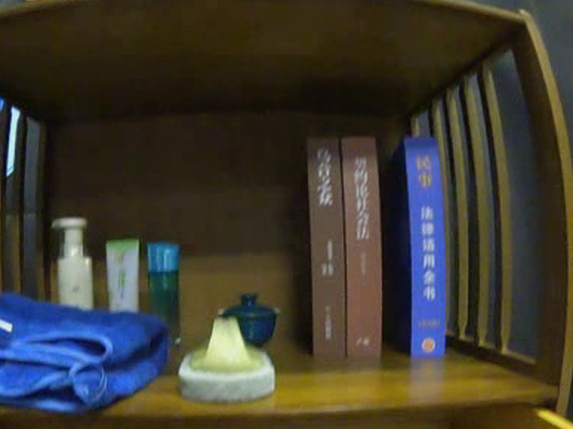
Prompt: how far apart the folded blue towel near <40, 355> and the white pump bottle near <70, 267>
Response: 9.7 in.

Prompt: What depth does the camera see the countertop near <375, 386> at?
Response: 14.1 in.

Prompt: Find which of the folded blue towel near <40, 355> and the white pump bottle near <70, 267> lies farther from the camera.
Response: The white pump bottle.

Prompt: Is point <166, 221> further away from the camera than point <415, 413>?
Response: Yes.

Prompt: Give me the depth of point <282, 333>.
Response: 25.4 in.

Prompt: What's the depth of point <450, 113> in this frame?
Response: 22.8 in.

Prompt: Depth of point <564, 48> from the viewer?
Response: 37.3 in.

